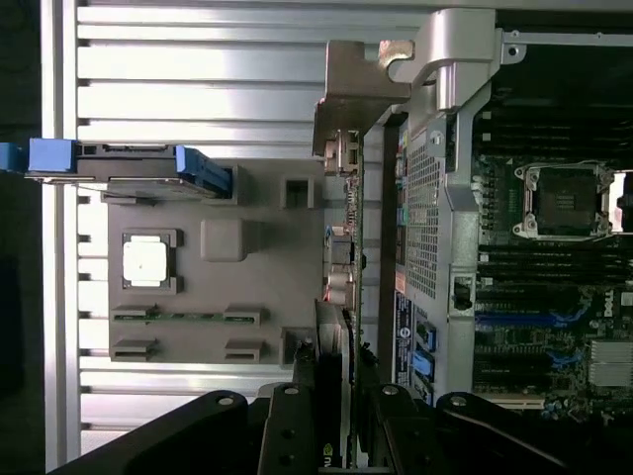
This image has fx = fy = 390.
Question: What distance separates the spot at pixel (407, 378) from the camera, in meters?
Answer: 0.384 meters

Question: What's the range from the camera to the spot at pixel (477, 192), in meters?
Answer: 0.374 meters

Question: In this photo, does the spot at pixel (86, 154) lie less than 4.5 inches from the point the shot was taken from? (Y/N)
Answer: N

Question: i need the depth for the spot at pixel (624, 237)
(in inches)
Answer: 15.0 inches

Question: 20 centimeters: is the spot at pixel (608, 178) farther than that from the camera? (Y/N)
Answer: Y

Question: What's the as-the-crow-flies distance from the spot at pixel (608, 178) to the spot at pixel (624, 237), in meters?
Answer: 0.062 meters

